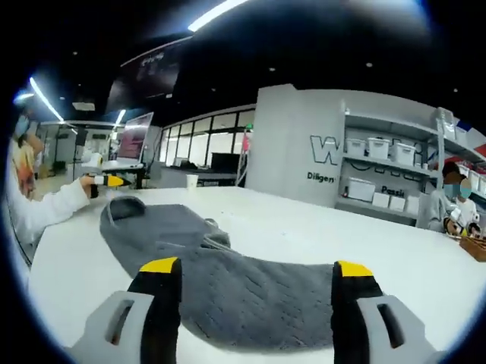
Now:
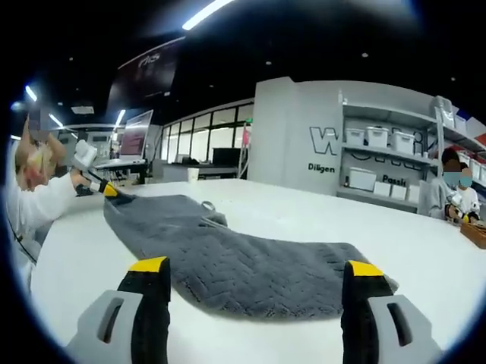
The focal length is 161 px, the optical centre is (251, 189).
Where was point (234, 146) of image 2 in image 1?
[233, 152]
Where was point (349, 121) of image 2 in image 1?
[350, 131]
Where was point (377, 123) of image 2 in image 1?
[378, 134]
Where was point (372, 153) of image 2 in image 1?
[372, 164]
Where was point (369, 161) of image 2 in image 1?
[368, 172]
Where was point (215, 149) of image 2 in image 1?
[214, 154]
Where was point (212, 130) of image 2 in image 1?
[211, 134]
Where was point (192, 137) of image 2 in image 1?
[191, 140]
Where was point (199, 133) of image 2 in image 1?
[198, 137]
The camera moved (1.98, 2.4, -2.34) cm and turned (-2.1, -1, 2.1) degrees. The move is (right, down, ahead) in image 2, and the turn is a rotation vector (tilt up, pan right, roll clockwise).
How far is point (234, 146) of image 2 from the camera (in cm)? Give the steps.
Match in image 1: (233, 152)
Lens distortion: small
Without the rotation = (233, 152) rotated by (2.1, 1, -2.1) degrees = (234, 146)
Disparity in x = 234 - 234 = 0 px, too small to triangulate
Depth ≈ 413.2 cm
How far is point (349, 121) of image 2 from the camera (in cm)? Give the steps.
Match in image 1: (350, 131)
Lens distortion: too large to triangulate
Depth ≈ 203.5 cm
